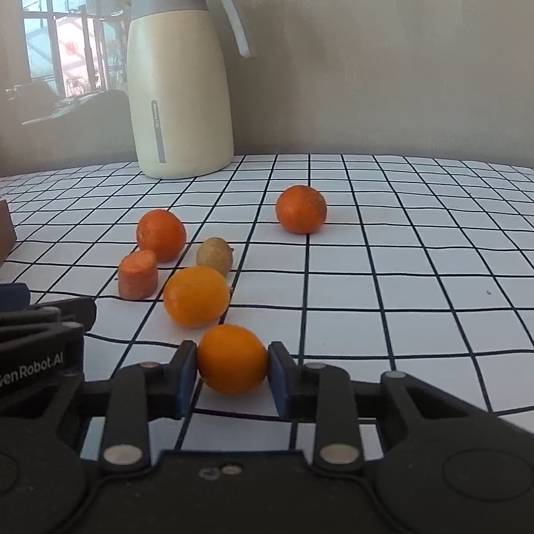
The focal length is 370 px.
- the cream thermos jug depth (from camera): 0.392 m
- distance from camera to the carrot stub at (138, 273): 0.226 m
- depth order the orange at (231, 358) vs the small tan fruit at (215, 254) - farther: The small tan fruit
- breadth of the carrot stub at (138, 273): 0.026 m
